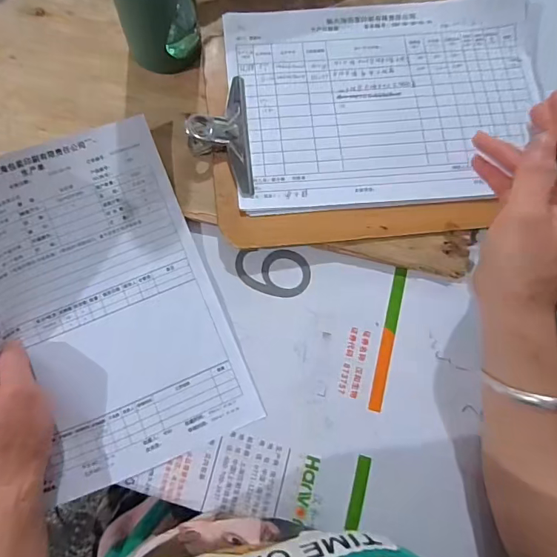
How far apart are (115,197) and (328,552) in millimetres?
301

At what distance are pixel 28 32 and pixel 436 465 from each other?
1.842 feet

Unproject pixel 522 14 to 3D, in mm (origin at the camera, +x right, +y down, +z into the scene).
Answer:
(240, -264, 426)

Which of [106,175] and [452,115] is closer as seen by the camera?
[106,175]

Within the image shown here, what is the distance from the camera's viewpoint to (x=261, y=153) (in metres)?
0.38

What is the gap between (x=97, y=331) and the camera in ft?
1.17

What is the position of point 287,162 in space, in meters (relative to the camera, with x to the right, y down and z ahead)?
(0.006, -0.109, 0.383)

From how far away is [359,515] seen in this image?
372mm

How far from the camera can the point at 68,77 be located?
37.7cm

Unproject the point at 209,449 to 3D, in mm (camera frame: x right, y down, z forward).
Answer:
(-61, 144, 365)

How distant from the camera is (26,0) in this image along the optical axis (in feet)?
1.25

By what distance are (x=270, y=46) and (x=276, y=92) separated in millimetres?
50

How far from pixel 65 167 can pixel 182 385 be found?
217 millimetres

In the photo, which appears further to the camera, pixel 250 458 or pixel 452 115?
pixel 452 115

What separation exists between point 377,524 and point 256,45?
1.446 ft

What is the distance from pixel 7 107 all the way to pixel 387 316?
419 mm

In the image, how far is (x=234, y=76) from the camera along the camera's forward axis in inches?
15.20

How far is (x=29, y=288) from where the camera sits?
0.34 m

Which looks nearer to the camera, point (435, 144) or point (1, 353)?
point (1, 353)

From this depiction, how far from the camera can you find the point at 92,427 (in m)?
0.35

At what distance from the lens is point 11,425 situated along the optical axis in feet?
0.96
